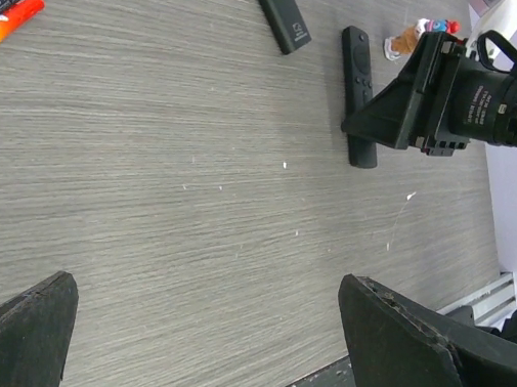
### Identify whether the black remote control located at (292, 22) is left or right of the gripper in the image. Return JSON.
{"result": "right"}

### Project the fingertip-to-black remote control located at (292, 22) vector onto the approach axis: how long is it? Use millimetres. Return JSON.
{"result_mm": 315}

